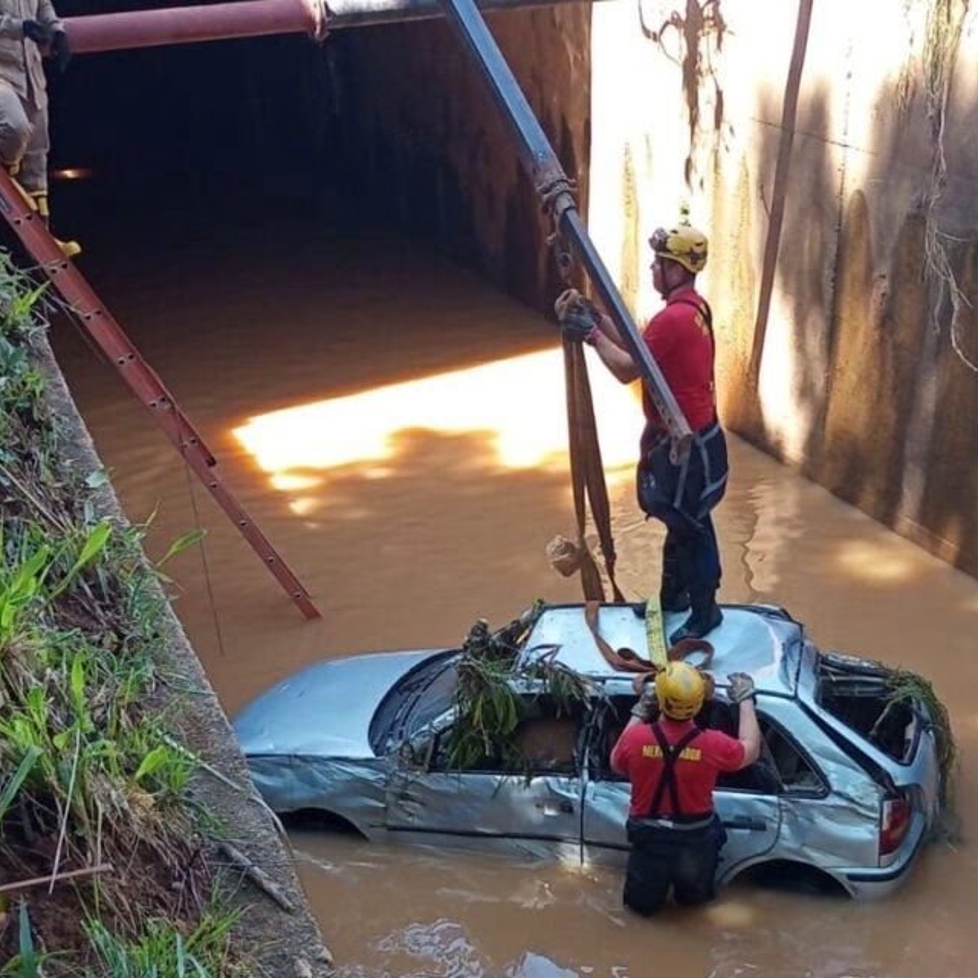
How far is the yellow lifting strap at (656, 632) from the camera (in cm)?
646.5
